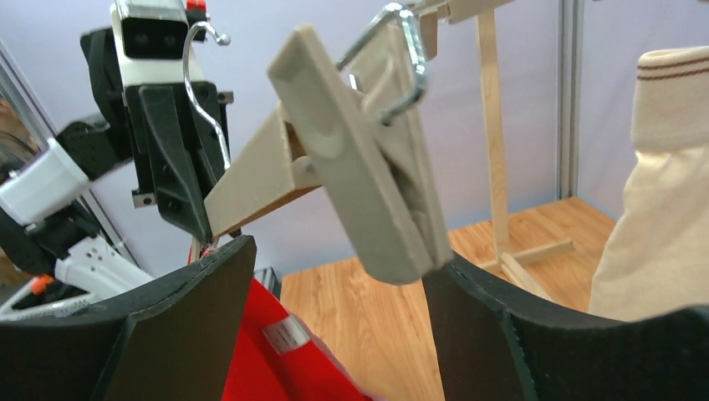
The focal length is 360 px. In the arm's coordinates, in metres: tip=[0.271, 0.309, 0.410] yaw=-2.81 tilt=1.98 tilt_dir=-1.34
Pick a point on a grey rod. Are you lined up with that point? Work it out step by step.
Grey rod: at (193, 31)
Where the gripper would land if it went straight down: below the picture
Error right in the picture ≈ -0.087 m
Error up in the picture ≈ 0.158 m
Picture right, in the arm's axes = (cos(yaw), sin(yaw)) = (cos(-2.81), sin(-2.81)) = (-0.946, -0.326)
Picture up, in the arm's axes = (-sin(yaw), cos(yaw)) = (0.326, -0.946)
Move = error right × picture right + error up × picture up = -0.087 × (-0.946, -0.326) + 0.158 × (0.326, -0.946) = (0.134, -0.121) m
Target = tip + move = (0.271, 0.309) + (0.134, -0.121) = (0.405, 0.188) m
Distance to move = √(0.134² + (-0.121)²) = 0.181 m
Lined up (within 0.02 m)? 0.181 ≥ 0.02, so no
